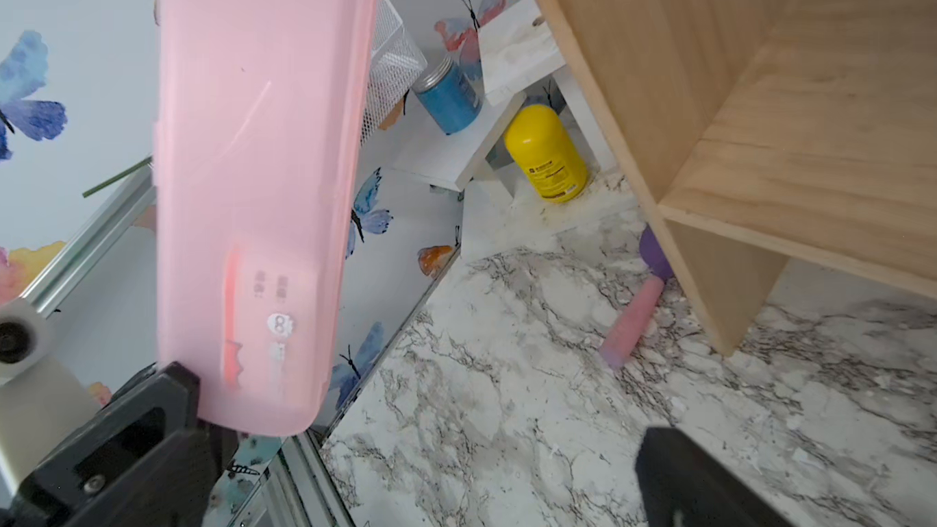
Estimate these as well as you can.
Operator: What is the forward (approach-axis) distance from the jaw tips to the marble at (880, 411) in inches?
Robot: 7.0 inches.
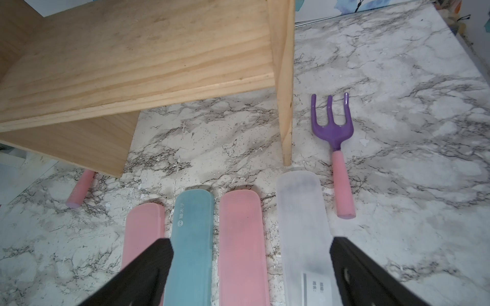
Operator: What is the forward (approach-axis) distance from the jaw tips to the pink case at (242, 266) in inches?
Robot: 4.2 inches.
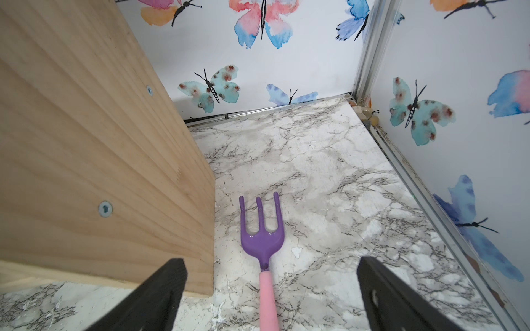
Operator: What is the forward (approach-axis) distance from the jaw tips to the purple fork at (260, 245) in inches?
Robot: 5.6 inches.
